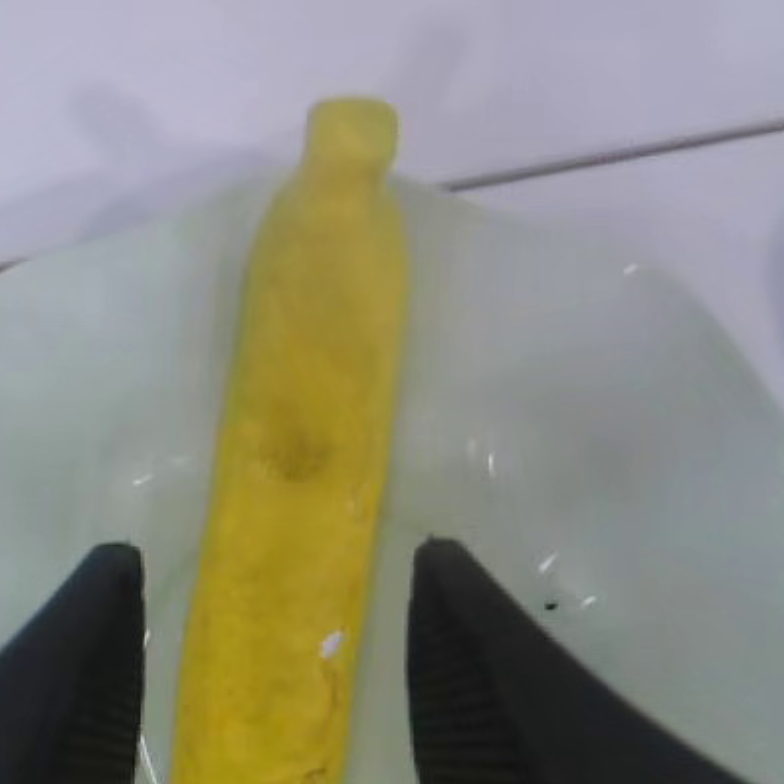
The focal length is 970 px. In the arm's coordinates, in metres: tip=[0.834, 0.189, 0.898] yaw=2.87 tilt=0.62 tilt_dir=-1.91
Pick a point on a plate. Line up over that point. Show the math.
Plate: pixel (590, 436)
Spot straight below the gripper: (252, 608)
Error right in the picture ≈ 0.076 m
Error up in the picture ≈ 0.039 m
Picture right, in the arm's axes = (cos(yaw), sin(yaw)) = (cos(2.87), sin(2.87)) = (-0.963, 0.268)
Picture up, in the arm's axes = (-sin(yaw), cos(yaw)) = (-0.268, -0.963)
Move = error right × picture right + error up × picture up = 0.076 × (-0.963, 0.268) + 0.039 × (-0.268, -0.963) = (-0.084, -0.017) m
New position = tip + move = (0.834, 0.189) + (-0.084, -0.017) = (0.750, 0.172) m
Distance to move = √((-0.084)² + (-0.017)²) = 0.086 m
Lined up to begin with (within 0.02 m)? 0.086 ≥ 0.02, so no
